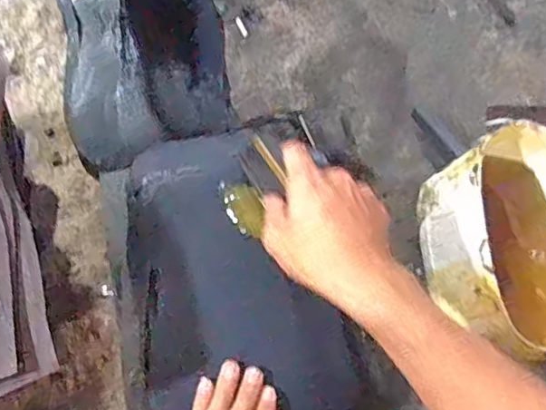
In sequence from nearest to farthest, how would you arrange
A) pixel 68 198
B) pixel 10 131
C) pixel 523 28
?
pixel 10 131
pixel 68 198
pixel 523 28

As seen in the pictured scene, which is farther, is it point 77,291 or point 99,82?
point 99,82

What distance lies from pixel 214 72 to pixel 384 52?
0.662 feet

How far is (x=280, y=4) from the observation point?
72.9 centimetres

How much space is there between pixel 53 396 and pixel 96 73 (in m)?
0.353

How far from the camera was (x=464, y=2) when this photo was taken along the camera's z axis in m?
0.772

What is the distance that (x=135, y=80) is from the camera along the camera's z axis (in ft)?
2.126

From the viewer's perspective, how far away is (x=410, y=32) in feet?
2.439

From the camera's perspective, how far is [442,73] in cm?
73.3

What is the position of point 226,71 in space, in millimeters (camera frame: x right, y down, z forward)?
(-56, -157, 691)

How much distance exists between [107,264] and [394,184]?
326mm

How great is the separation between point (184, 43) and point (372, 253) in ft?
1.281

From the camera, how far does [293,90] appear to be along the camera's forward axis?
69.5 cm

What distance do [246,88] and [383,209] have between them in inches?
11.60

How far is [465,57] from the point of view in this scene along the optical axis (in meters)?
0.751

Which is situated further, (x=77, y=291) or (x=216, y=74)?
(x=216, y=74)

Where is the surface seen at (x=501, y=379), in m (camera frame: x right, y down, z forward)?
(0.130, 0.102, 0.370)

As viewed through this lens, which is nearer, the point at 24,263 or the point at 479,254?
the point at 24,263

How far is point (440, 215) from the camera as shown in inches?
23.73

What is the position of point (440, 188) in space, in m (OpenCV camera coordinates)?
(0.160, -0.016, 0.611)

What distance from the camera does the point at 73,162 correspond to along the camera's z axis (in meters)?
0.619

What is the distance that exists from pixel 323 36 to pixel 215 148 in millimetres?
211

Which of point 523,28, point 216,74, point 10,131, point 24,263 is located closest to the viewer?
point 24,263
